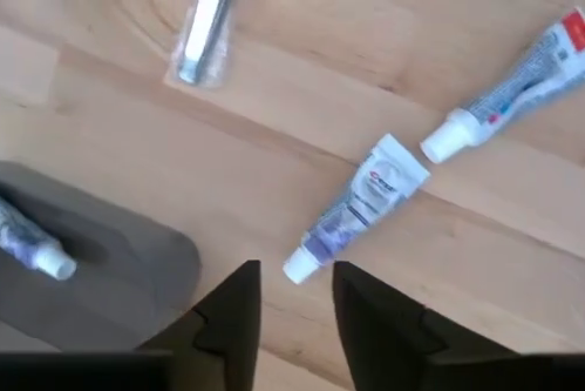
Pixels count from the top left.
1. If this camera image were flipped horizontally once, which side of the white toothpaste tube at (358, 206) would the small silvery tube at (203, 34) be on: left or right?
Right
2. If a printer prints this photo starting from its bottom edge, which of the white toothpaste tube at (358, 206) or the small silvery tube at (203, 34) gets printed first?
The white toothpaste tube
3. If I poke the small silvery tube at (203, 34) on its right side, will it slide toward the centre of the photo?
No
